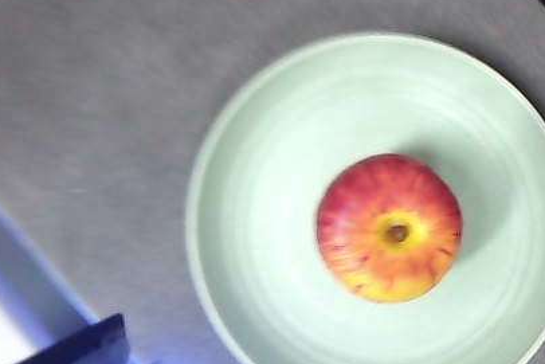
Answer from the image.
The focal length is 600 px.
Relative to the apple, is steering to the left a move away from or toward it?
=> Away from.
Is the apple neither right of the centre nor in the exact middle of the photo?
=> No.
